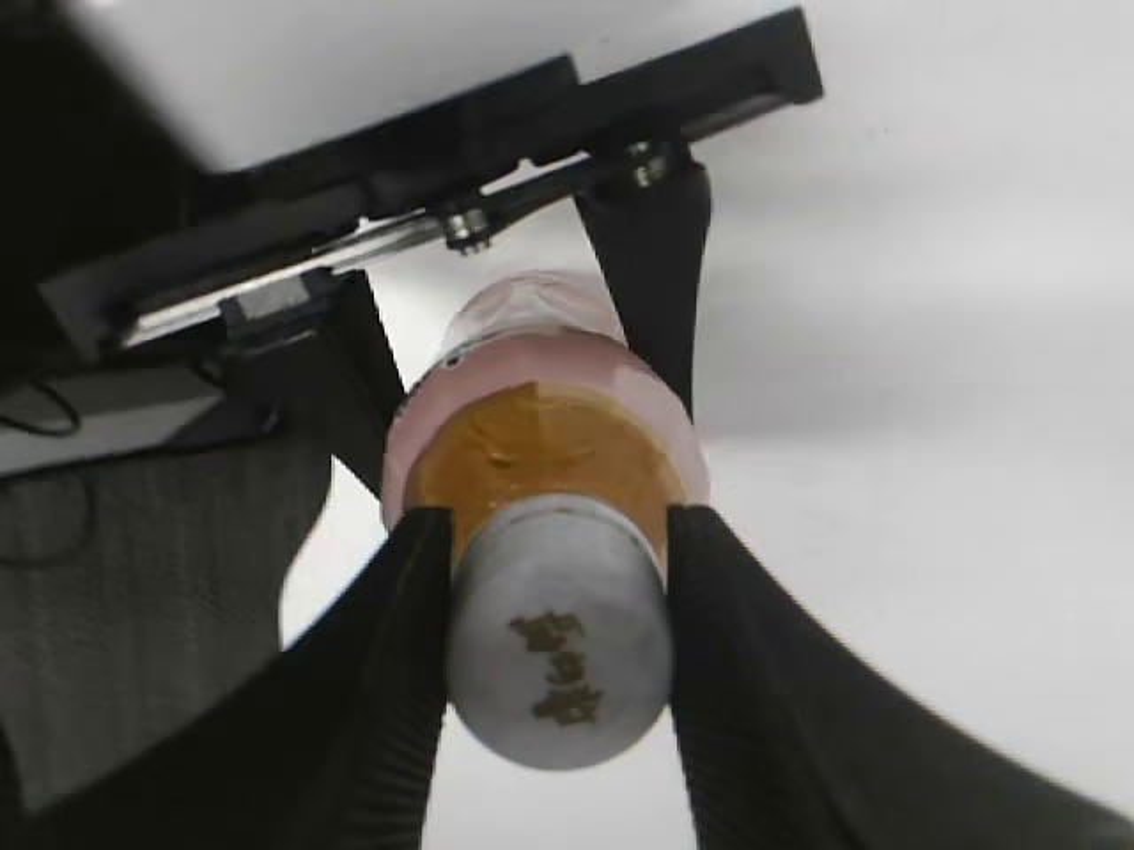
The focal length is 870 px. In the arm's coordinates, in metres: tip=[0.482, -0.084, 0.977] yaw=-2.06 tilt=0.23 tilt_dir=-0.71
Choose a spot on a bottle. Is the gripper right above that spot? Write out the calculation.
Bottle: at (557, 450)
Where the gripper would land: (563, 573)
Offset right in the image: about 0.001 m
Offset up in the image: about 0.011 m
Image right, in the arm's axes = (cos(yaw), sin(yaw)) = (cos(-2.06), sin(-2.06)) = (-0.470, -0.883)
Image up, in the arm's axes = (-sin(yaw), cos(yaw)) = (0.883, -0.470)
Move = offset right * image right + offset up * image up = 0.001 * (-0.470, -0.883) + 0.011 * (0.883, -0.470) = (0.009, -0.006) m
Goal = tip + move = (0.482, -0.084) + (0.009, -0.006) = (0.491, -0.090) m
Length of the move = sqrt(0.009^2 + (-0.006)^2) = 0.011 m
Lined up (within 0.02 m)? 0.011 < 0.02, so yes
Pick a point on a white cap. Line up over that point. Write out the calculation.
White cap: at (560, 647)
Where the gripper would land: (563, 573)
Offset right in the image: about -0.001 m
Offset up in the image: about -0.003 m
Image right, in the arm's axes = (cos(yaw), sin(yaw)) = (cos(-2.06), sin(-2.06)) = (-0.470, -0.883)
Image up, in the arm's axes = (-sin(yaw), cos(yaw)) = (0.883, -0.470)
Move = offset right * image right + offset up * image up = -0.001 * (-0.470, -0.883) + (-0.003) * (0.883, -0.470) = (-0.002, 0.002) m
Goal = tip + move = (0.482, -0.084) + (-0.002, 0.002) = (0.480, -0.082) m
Length of the move = sqrt((-0.002)^2 + 0.002^2) = 0.003 m
Lined up before moving (within 0.02 m)? 0.003 < 0.02, so yes
